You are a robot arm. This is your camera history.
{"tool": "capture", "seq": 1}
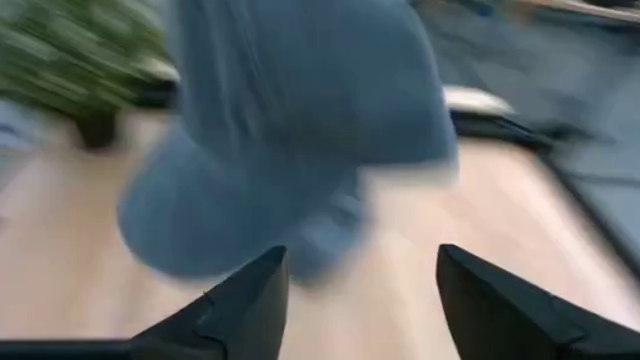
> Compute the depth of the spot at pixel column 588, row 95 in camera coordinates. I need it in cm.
267.9 centimeters.
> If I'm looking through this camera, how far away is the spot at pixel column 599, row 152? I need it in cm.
244.9 centimeters.
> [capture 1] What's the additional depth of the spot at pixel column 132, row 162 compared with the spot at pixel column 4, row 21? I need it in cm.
14.0 centimeters.
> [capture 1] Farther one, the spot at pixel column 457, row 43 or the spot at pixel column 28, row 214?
The spot at pixel column 457, row 43.
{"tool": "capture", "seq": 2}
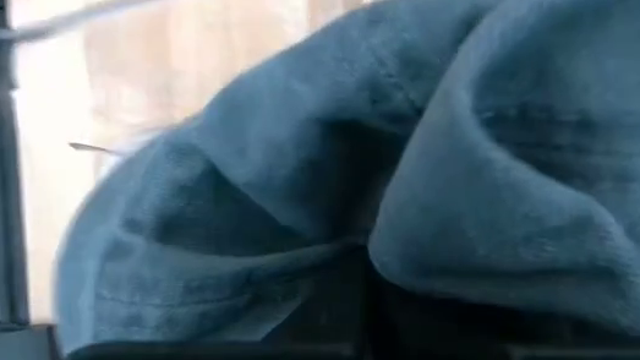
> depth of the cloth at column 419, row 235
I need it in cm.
7.4 centimeters.
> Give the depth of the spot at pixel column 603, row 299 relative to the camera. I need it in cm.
6.2 centimeters.
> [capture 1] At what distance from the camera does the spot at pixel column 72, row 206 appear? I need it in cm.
40.4 centimeters.
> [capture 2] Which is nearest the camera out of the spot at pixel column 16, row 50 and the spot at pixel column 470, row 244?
The spot at pixel column 470, row 244.
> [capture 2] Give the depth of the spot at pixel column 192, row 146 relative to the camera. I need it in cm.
8.6 centimeters.
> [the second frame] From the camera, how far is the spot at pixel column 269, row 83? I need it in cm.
8.9 centimeters.
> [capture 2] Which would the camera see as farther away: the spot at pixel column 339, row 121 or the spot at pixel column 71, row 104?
The spot at pixel column 71, row 104.
